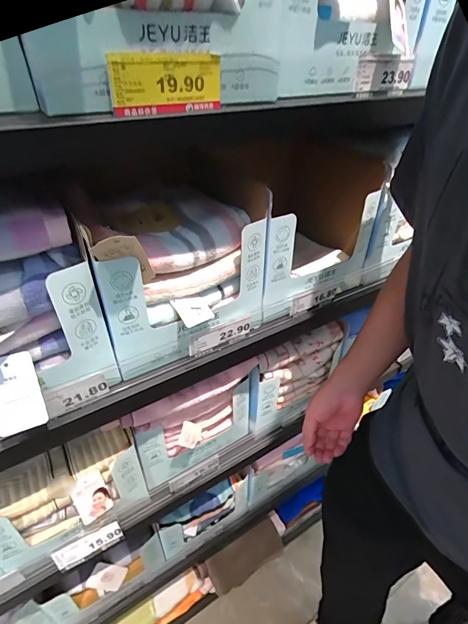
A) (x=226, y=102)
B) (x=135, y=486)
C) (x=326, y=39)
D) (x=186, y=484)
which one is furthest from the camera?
(x=186, y=484)

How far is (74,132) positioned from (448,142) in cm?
28.7

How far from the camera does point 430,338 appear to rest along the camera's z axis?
36.8cm

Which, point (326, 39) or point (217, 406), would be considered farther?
point (217, 406)

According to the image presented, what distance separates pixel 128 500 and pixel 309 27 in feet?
2.02

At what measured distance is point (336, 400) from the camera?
572mm

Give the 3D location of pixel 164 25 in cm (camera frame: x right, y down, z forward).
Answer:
(-5.0, -20.3, 25.6)

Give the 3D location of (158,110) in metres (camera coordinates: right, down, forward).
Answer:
(-0.059, -0.157, 0.281)

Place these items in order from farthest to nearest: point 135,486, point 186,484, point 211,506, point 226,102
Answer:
point 211,506 > point 186,484 > point 135,486 > point 226,102

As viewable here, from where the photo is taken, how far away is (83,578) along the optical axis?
24.37 inches

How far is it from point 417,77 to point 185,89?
0.993 feet

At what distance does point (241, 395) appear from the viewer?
23.26 inches

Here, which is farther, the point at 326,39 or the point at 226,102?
the point at 326,39

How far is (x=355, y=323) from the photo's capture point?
0.67 m

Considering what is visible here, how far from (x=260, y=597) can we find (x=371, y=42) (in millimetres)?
1296

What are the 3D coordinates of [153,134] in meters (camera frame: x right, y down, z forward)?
(-0.067, -0.147, 0.298)

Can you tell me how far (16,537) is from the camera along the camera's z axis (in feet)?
1.46

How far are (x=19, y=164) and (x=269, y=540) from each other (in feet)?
3.22

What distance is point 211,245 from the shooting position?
16.24 inches

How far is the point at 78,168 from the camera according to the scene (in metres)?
0.31

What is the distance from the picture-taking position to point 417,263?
36.5cm

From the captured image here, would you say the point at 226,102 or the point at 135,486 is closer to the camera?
the point at 226,102

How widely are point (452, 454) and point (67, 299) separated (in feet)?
1.39
